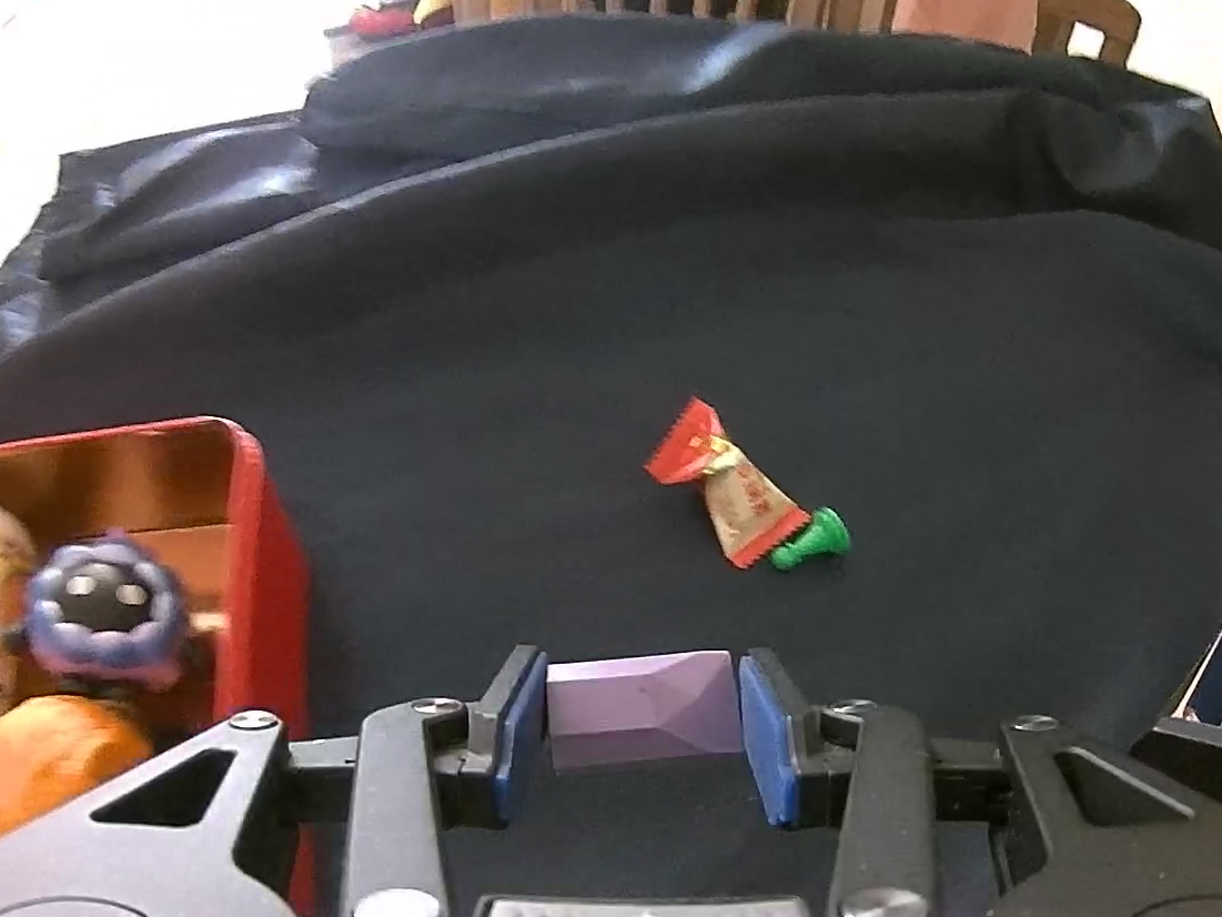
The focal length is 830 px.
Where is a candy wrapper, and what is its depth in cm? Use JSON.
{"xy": [753, 516], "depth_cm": 27.6}
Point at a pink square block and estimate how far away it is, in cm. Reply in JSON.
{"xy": [654, 707], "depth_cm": 13.3}
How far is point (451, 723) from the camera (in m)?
0.10
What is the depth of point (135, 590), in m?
0.20
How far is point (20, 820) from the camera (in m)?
0.15
